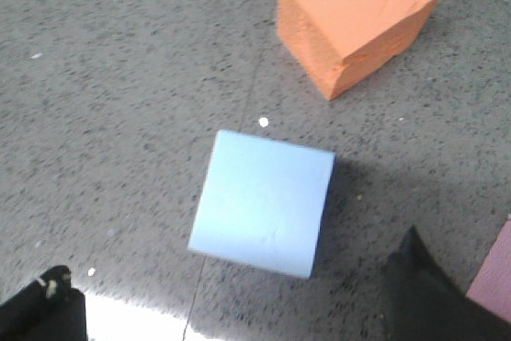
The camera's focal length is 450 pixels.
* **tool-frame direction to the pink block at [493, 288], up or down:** down
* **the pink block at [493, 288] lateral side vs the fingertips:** right
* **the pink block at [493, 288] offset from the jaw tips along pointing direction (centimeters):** 9.6
